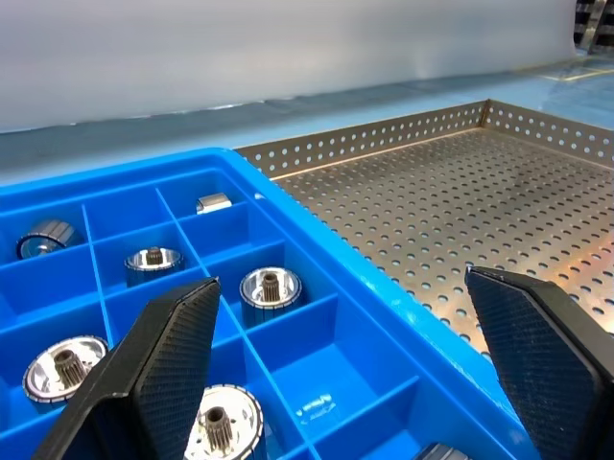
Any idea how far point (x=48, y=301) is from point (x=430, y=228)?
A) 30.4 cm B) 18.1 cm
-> A)
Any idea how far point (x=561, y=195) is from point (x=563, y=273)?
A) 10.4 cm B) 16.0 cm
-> B)
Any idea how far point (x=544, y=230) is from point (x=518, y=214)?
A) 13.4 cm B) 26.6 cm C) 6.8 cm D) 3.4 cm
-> D)
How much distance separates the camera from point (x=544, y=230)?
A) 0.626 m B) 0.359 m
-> B)
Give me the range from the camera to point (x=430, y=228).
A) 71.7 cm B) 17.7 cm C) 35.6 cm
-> C)
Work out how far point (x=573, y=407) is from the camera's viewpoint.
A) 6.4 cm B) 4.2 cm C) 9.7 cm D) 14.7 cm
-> A)
